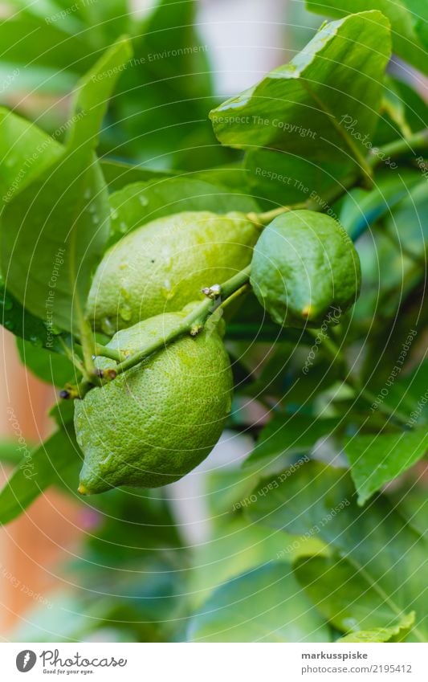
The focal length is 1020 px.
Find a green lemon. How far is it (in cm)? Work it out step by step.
Position in the image: (155, 410)
Opposite edges: (89, 493), (218, 328)
Size in pixels = sqrt((218 - 89)^2 + (493 - 328)^2) = 209 px
Physical size ≈ 8.0 cm
Distance from the camera = focal length * physical size / size in pixels = 1020 * 8.0 / 209 = 39.0 cm
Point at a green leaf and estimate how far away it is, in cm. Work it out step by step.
Position in the image: (315, 96)
Opposite edges: (234, 146), (388, 46)
Size in pixels = sqrt((388 - 234)^2 + (146 - 46)^2) = 184 px
Physical size ≈ 7.6 cm
Distance from the camera = focal length * physical size / size in pixels = 1020 * 7.6 / 184 = 42.1 cm
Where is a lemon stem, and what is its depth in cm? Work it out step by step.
Position in the image: (177, 332)
Opposite edges: (77, 394), (249, 278)
Size in pixels = sqrt((249 - 77)^2 + (394 - 278)^2) = 207 px
Physical size ≈ 8.1 cm
Distance from the camera = focal length * physical size / size in pixels = 1020 * 8.1 / 207 = 39.9 cm
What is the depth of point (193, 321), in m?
0.398
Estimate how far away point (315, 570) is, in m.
0.526
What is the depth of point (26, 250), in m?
0.395
